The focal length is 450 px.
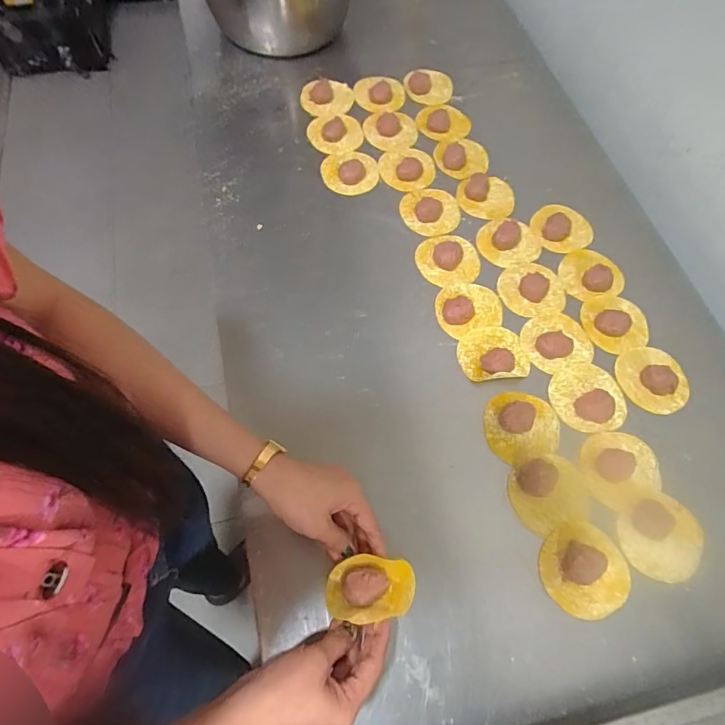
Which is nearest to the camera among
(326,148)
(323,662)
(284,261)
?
(323,662)

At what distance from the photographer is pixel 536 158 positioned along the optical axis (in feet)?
2.59

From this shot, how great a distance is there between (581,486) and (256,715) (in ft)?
1.19

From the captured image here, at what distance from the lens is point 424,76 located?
71.7 cm

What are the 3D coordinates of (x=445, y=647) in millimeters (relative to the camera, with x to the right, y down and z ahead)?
(75, 257, 408)

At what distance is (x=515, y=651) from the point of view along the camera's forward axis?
408mm

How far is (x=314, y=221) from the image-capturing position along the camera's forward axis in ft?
2.03

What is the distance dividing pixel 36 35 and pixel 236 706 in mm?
2374

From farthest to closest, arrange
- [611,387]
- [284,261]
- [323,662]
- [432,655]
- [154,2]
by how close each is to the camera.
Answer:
[154,2]
[284,261]
[611,387]
[432,655]
[323,662]

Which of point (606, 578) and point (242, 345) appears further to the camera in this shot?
point (242, 345)

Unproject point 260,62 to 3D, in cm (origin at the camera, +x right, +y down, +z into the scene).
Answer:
(-16.9, -49.7, 74.9)

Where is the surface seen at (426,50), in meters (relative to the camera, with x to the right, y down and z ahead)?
(0.120, -0.586, 0.848)

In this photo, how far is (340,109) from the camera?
0.71m

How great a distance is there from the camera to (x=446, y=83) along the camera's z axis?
2.403 feet

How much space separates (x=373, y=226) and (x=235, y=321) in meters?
0.23

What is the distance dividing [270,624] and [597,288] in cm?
53.2

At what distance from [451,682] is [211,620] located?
86.6cm

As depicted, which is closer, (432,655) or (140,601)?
(140,601)

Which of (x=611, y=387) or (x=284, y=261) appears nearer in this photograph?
(x=611, y=387)

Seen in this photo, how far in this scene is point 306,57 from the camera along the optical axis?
2.452ft

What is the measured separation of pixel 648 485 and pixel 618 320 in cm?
19.4

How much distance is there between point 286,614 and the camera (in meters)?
0.41

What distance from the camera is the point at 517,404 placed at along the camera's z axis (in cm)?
50.2
